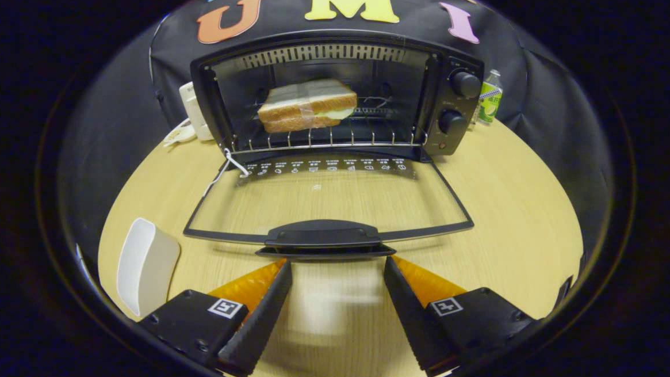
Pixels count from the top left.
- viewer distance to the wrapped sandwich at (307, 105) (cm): 16
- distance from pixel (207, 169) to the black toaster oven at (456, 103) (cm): 38
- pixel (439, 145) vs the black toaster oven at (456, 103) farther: pixel (439, 145)
